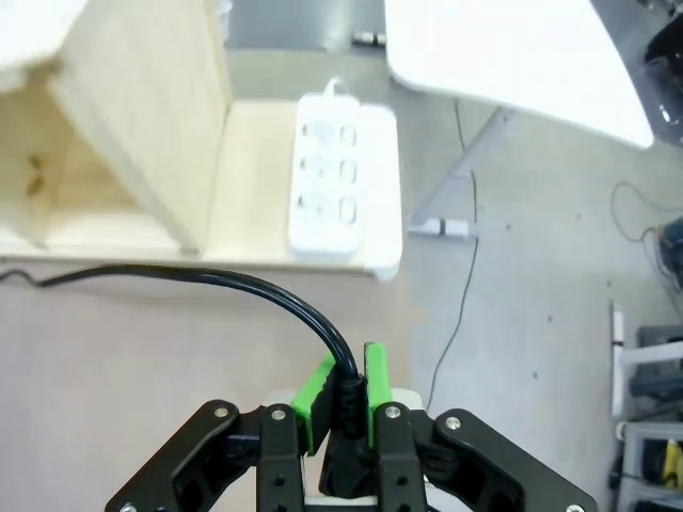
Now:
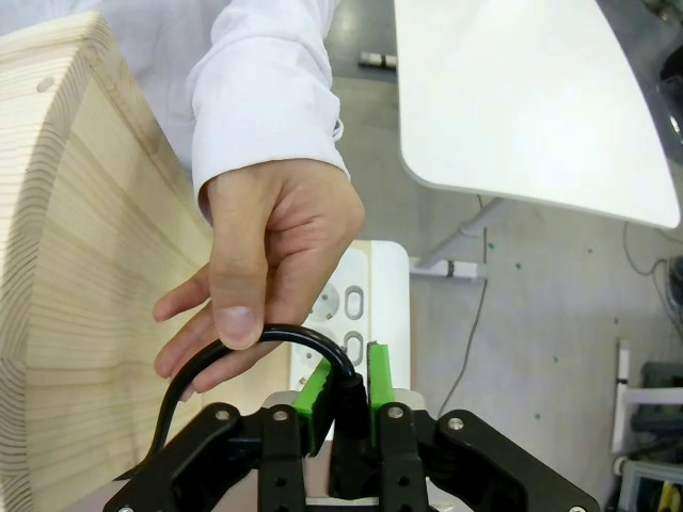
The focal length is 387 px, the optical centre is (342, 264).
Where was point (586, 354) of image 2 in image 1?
[580, 315]
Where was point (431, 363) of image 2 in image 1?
[426, 318]
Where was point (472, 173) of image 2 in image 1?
[451, 81]
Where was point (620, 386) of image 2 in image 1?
[616, 348]
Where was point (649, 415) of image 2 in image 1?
[648, 377]
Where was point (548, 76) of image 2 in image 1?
[519, 17]
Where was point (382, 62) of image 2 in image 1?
[374, 40]
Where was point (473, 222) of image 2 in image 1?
[460, 163]
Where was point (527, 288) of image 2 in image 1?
[518, 248]
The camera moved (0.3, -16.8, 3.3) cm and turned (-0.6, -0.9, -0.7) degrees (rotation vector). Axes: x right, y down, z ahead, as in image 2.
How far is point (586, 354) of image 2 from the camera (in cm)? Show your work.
In image 1: (580, 315)
Lens distortion: too large to triangulate
Depth by eye: about 139.0 cm
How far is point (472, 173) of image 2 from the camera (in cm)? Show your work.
In image 1: (451, 81)
Lens distortion: too large to triangulate
Depth by eye: about 51.7 cm
